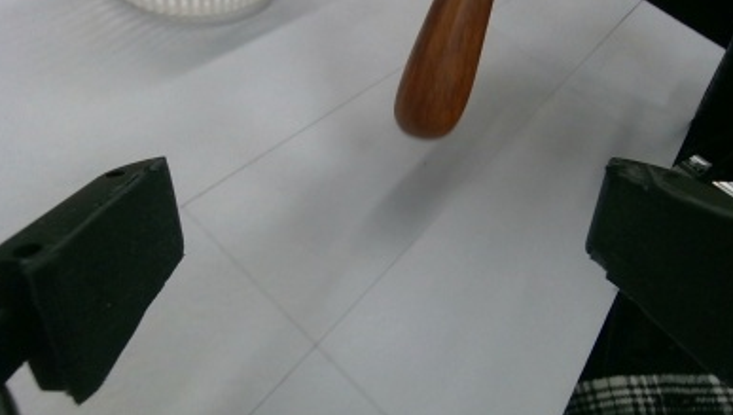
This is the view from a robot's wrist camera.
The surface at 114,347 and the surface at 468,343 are 6.7 inches apart.
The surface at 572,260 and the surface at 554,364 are 2.7 inches apart.
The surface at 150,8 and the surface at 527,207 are 10.4 inches apart.
